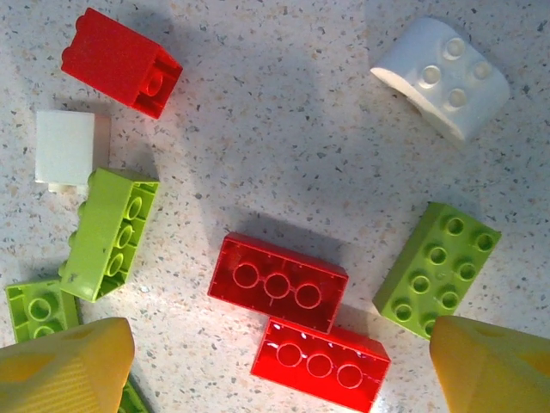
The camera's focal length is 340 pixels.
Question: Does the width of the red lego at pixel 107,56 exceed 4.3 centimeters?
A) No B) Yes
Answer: A

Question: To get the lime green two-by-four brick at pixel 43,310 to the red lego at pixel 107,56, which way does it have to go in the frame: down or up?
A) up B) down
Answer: A

